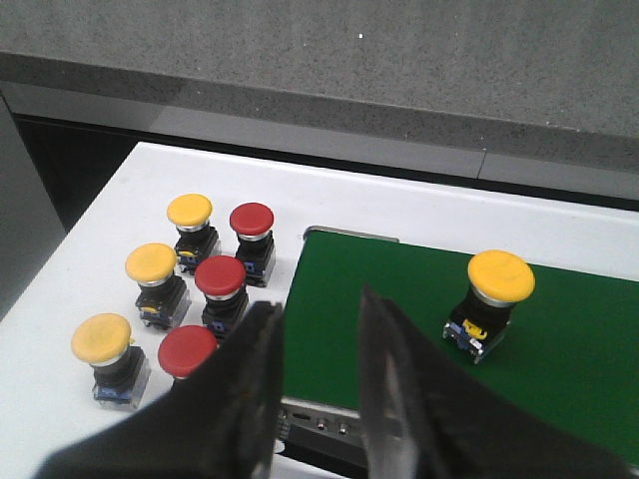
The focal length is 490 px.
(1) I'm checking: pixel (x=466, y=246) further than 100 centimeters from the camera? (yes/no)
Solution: no
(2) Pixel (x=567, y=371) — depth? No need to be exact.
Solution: 33 centimeters
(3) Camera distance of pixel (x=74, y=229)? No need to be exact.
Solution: 50 centimeters
